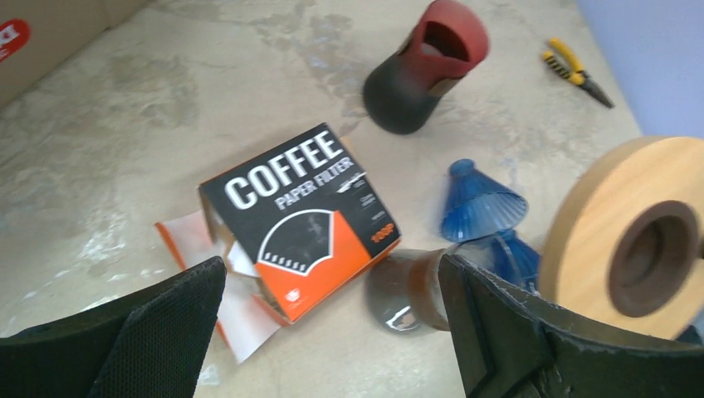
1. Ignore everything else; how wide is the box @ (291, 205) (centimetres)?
12.9
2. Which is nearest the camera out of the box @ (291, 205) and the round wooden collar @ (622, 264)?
round wooden collar
